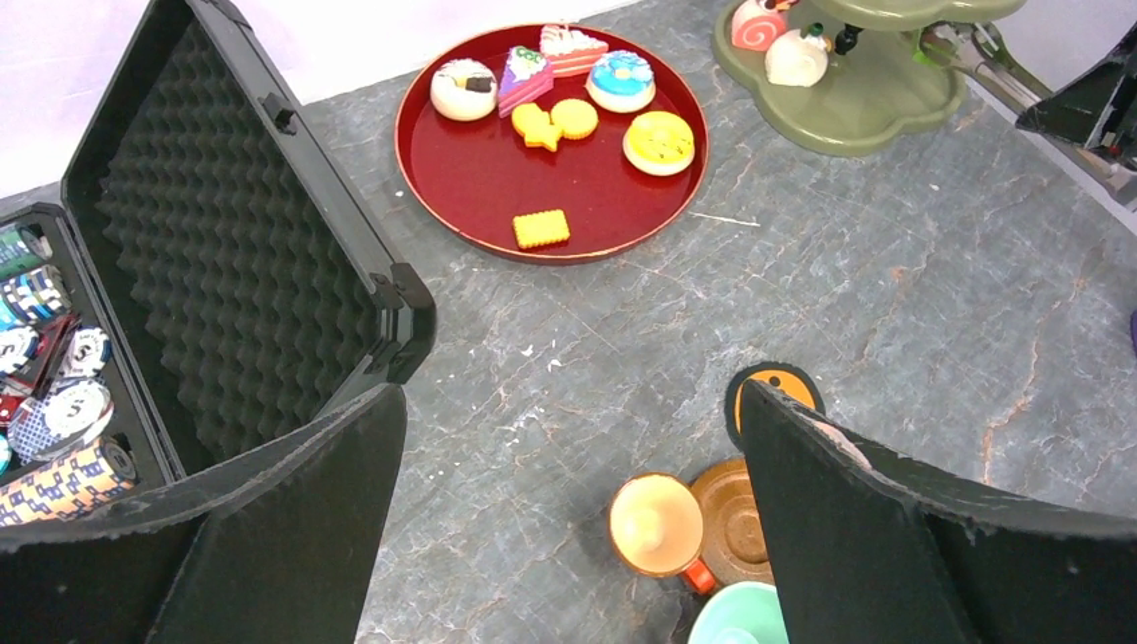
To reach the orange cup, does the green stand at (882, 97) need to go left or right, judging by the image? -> left
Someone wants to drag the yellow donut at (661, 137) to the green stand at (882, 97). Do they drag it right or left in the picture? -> right
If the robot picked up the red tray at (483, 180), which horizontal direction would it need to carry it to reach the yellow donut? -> right
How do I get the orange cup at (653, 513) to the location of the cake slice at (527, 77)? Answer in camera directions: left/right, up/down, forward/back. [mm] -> 99 mm to the left, 367 mm up and 194 mm forward
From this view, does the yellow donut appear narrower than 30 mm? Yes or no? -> no
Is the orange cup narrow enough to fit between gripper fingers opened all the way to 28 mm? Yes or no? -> no
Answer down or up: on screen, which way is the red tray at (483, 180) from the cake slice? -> down
